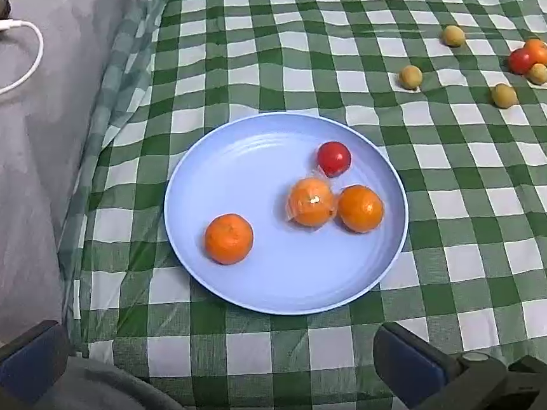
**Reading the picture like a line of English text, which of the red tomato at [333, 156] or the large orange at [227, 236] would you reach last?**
The red tomato

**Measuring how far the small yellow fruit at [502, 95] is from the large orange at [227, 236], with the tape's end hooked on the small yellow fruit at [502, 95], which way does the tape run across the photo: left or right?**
Left

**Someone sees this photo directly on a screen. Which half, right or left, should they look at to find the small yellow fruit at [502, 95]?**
Right

